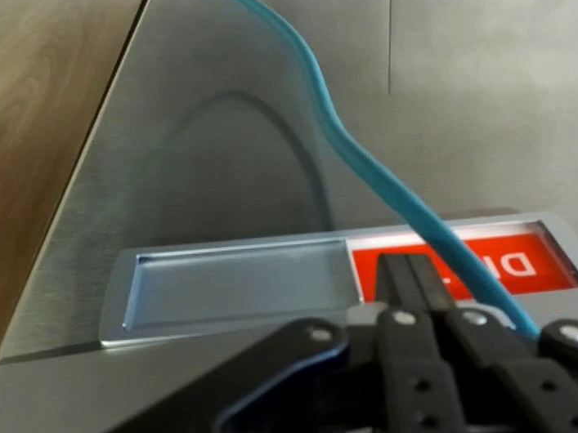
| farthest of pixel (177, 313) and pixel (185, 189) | pixel (185, 189) |
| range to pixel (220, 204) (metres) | 0.273 |
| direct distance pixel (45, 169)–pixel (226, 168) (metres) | 0.108 |
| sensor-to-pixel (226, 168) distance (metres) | 0.299 |
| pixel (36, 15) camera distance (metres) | 0.549 |
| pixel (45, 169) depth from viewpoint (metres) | 0.332 |
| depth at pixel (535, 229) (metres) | 0.234 |
